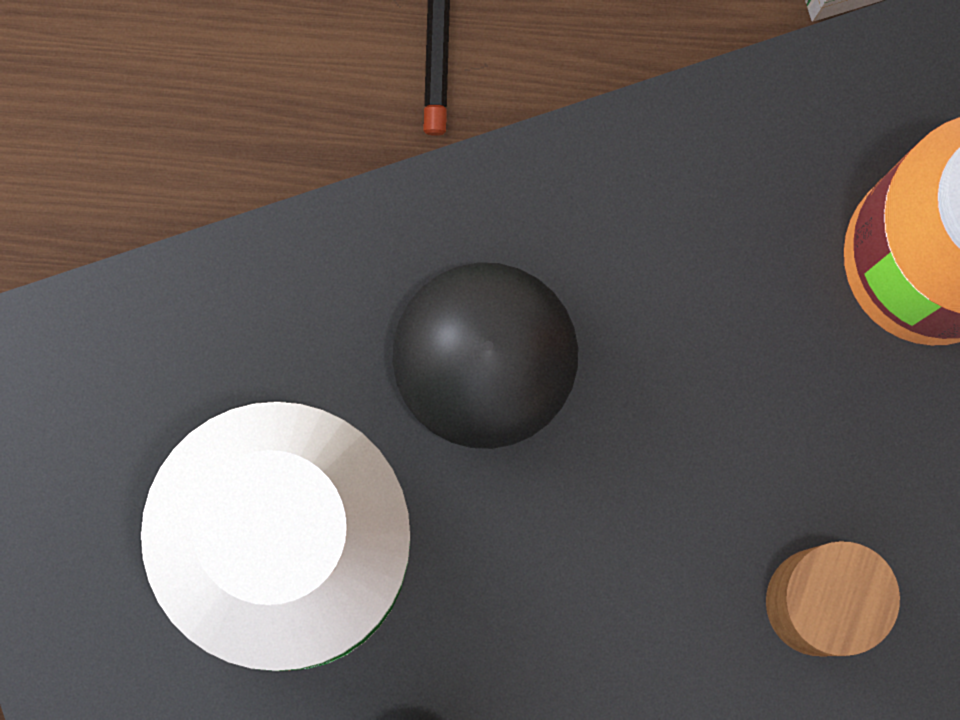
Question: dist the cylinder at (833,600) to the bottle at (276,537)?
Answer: 148 millimeters

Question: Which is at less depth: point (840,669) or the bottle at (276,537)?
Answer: The bottle at (276,537)

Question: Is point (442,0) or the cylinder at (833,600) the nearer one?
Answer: The cylinder at (833,600)

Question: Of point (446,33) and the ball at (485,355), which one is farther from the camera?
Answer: Point (446,33)

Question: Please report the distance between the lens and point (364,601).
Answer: 609 millimeters

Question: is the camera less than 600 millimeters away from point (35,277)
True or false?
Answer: False

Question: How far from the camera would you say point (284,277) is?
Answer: 708 millimeters

